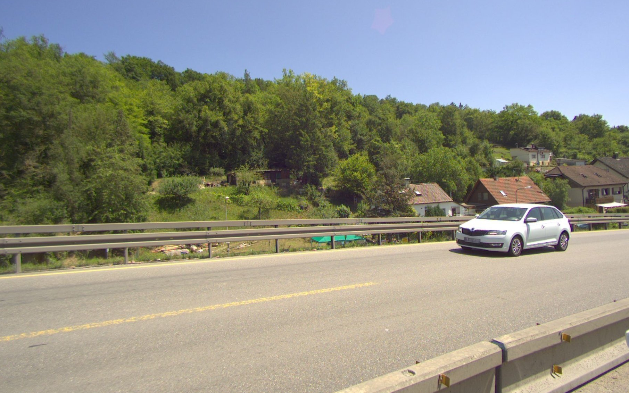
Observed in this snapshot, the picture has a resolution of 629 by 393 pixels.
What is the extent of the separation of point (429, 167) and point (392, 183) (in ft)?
78.3

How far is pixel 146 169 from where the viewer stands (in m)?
45.7

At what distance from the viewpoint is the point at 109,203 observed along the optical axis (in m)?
36.9

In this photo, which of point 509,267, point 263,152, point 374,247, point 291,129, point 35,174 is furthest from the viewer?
point 263,152

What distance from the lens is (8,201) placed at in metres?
35.1

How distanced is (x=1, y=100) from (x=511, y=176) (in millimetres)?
76993

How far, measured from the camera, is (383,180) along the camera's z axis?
1689 inches

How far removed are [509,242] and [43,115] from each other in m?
50.9

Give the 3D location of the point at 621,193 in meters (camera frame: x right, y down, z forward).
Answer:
(65.44, -0.62, 73.58)

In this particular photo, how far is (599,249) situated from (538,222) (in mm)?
2196

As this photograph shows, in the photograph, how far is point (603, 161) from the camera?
261 ft

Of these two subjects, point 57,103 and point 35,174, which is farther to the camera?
point 35,174

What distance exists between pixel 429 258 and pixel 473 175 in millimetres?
66057

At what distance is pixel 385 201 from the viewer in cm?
4139

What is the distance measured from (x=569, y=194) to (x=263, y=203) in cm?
5545

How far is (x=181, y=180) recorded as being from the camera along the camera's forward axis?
49.6m

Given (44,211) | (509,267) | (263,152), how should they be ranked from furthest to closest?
(263,152) → (44,211) → (509,267)

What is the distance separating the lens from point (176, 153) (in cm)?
6200

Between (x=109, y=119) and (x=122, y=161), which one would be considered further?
(x=109, y=119)

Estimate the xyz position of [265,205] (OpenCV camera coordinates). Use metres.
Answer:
(-7.85, 1.43, 55.12)

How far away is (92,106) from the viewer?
43289 mm

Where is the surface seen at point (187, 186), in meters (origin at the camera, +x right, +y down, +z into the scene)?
(-18.52, -1.45, 49.70)

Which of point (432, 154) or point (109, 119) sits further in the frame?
point (432, 154)
